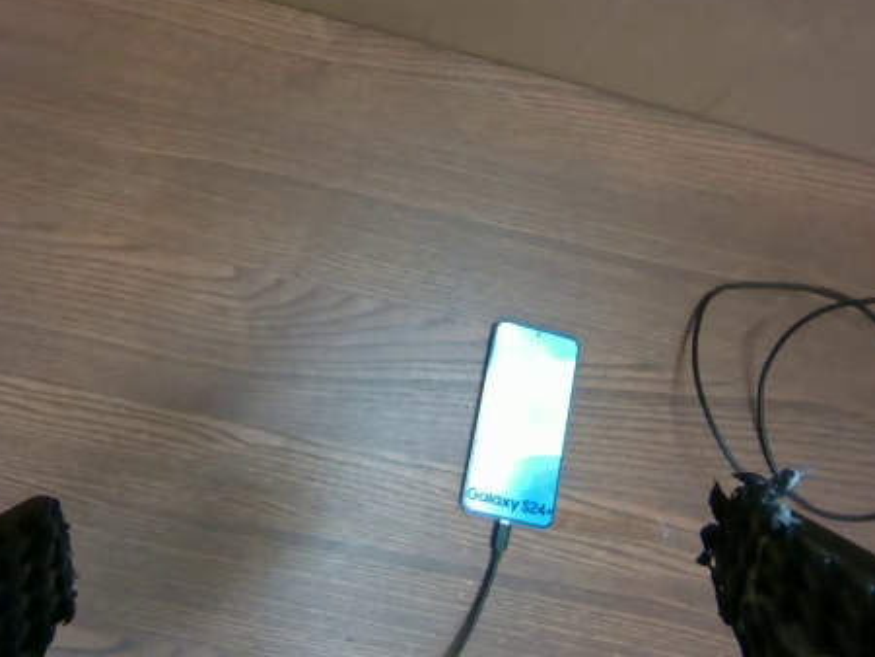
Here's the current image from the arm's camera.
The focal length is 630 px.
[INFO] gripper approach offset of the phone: 12.8 inches
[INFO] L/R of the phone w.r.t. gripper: right
